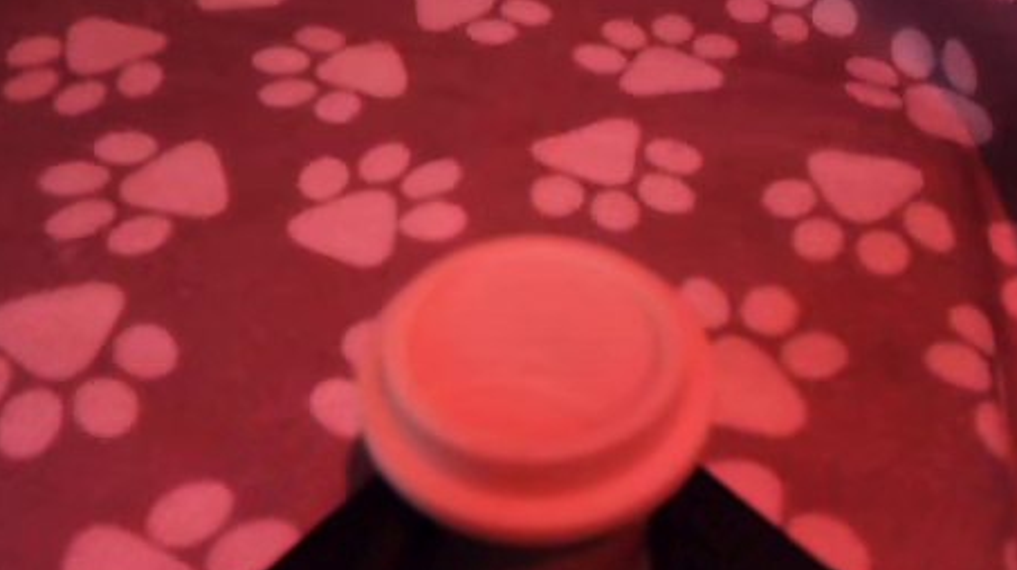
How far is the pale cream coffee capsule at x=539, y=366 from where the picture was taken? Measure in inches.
I'd estimate 3.9 inches.
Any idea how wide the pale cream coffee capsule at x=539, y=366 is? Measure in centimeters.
3.5 centimeters or so.
